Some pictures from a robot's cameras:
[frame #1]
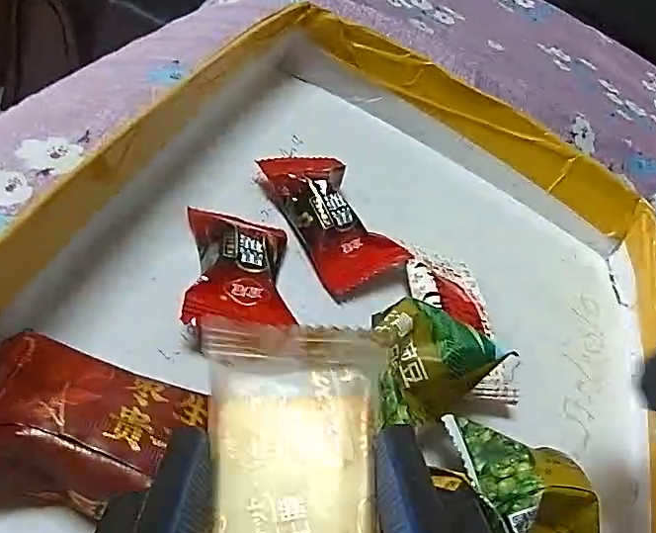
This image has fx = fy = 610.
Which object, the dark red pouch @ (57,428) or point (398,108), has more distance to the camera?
Point (398,108) is the farther one.
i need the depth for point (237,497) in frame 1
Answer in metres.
Point (237,497) in frame 1 sits about 0.115 meters away.
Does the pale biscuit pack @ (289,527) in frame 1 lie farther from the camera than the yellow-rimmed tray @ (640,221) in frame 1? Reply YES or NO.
NO
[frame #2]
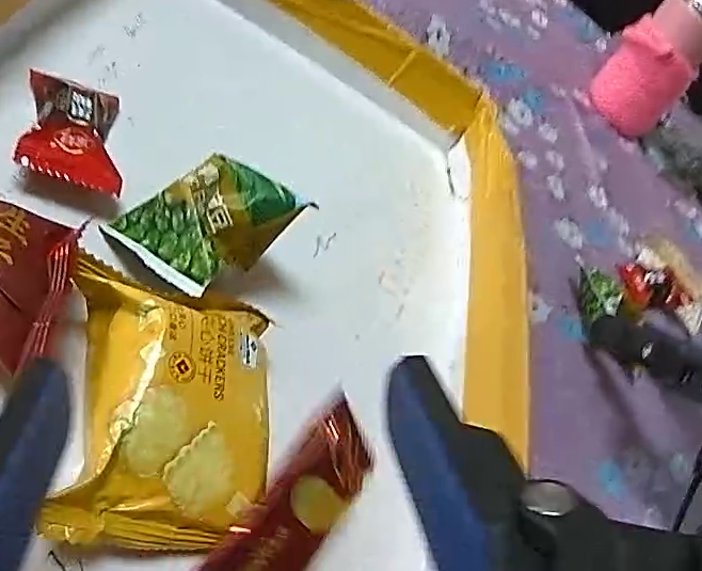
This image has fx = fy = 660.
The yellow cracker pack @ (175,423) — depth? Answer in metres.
Somewhere near 0.153 meters.
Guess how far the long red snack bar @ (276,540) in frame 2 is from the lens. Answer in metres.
Looks like 0.178 meters.
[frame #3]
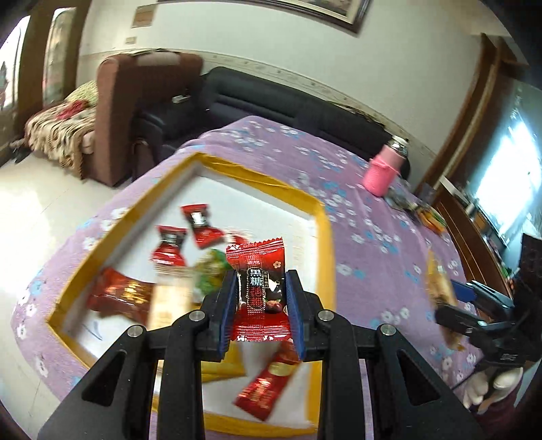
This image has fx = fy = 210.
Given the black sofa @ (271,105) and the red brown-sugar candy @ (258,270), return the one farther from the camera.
Probably the black sofa.
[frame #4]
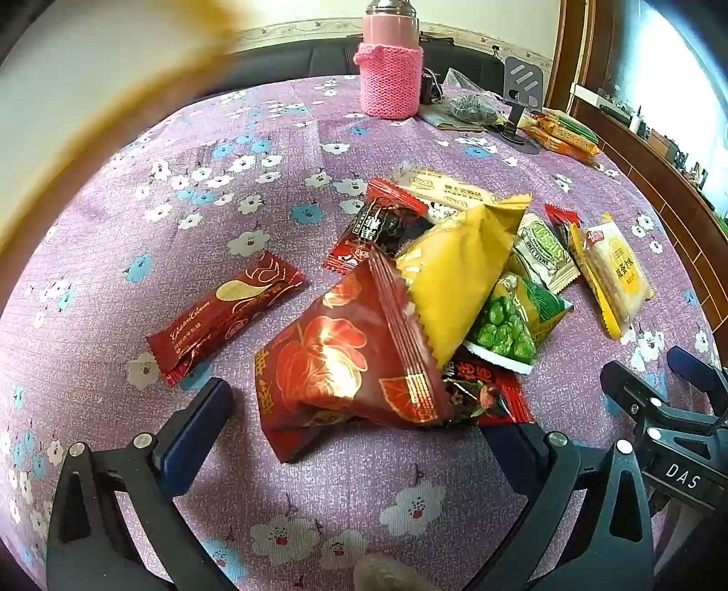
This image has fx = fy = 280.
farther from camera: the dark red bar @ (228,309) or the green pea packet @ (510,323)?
Farther: the dark red bar
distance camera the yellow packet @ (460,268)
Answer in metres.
Maybe 0.082 meters.
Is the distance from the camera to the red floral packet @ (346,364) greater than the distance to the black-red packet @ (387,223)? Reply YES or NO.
NO
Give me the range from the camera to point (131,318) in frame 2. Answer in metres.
0.164 meters or so.
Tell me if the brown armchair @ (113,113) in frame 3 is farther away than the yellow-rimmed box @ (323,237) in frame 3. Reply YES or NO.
YES
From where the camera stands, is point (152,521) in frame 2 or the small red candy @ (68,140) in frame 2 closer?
That would be point (152,521) in frame 2.
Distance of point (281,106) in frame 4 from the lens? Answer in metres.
I'd say 0.352 meters.
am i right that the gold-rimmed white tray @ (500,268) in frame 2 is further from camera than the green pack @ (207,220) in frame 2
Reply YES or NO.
YES
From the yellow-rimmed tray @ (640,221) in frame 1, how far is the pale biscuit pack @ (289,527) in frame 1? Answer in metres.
Estimated: 0.266 meters.
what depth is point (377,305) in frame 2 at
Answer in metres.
Roughly 0.266 meters.
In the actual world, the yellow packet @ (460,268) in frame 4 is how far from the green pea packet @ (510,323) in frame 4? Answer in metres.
About 0.030 meters.
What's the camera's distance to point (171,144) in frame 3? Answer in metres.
Maybe 1.110 meters.
